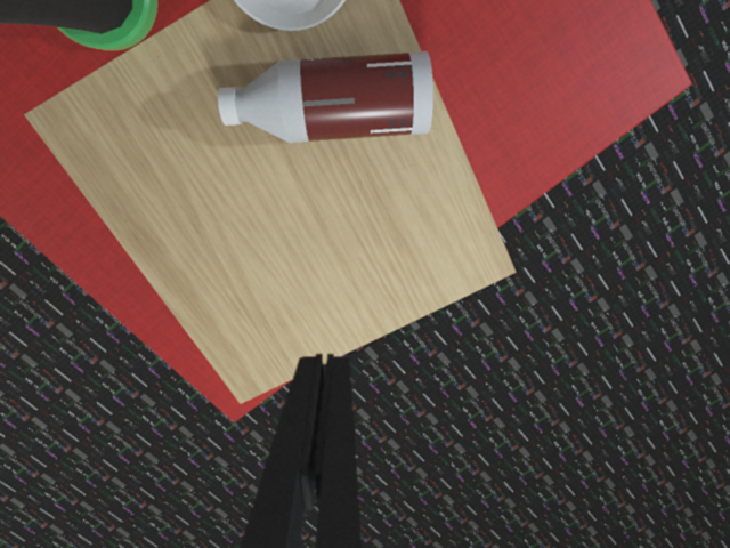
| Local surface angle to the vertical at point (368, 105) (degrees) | 80 |
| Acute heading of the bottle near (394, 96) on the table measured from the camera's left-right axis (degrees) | 3 |
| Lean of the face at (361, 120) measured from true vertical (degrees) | 59 |
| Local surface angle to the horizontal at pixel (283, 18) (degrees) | 48 |
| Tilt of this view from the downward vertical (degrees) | 21 |
